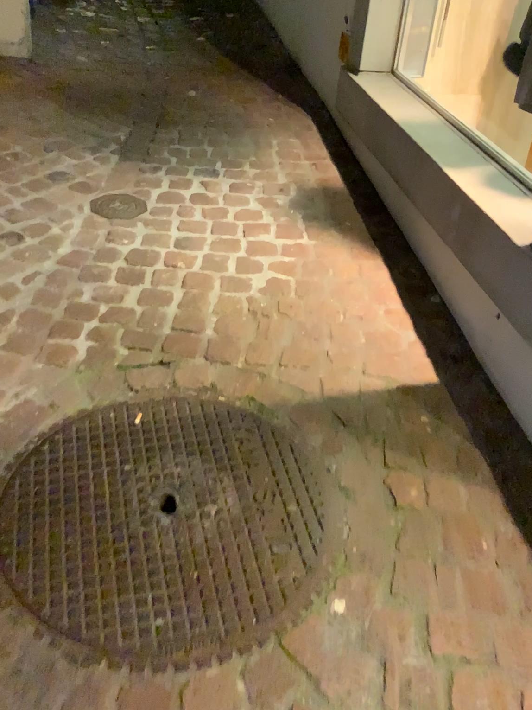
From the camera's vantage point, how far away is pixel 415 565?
1.47m

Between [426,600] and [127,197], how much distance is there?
70.2 inches

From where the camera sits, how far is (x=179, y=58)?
4.05m

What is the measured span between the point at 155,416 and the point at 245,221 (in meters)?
1.01

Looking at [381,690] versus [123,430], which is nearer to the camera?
[381,690]

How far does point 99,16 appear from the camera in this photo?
14.7ft

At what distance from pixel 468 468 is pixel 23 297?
1.28 meters

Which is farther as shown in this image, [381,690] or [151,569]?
[151,569]

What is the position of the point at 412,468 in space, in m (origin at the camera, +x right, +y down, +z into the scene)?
(0.33, 0.26, 1.68)

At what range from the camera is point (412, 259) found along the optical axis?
2.42 m

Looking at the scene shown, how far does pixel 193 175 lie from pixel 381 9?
0.99 meters

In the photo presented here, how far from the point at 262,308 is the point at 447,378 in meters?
0.56

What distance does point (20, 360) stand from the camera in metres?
1.88

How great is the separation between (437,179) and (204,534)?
50.7 inches

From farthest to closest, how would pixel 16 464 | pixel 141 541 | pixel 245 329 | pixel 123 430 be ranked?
pixel 245 329 → pixel 123 430 → pixel 16 464 → pixel 141 541

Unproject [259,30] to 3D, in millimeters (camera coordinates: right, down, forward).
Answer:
(-39, -2015, 4534)

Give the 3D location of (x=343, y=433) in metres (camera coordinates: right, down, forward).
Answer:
(0.18, 0.19, 1.77)

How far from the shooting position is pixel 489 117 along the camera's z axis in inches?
131

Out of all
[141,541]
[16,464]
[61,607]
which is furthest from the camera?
[16,464]

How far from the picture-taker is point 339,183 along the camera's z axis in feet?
9.43

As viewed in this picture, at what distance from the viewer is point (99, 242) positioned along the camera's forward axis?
7.76 feet

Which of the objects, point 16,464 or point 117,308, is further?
point 117,308

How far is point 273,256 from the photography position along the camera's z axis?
2.38 meters
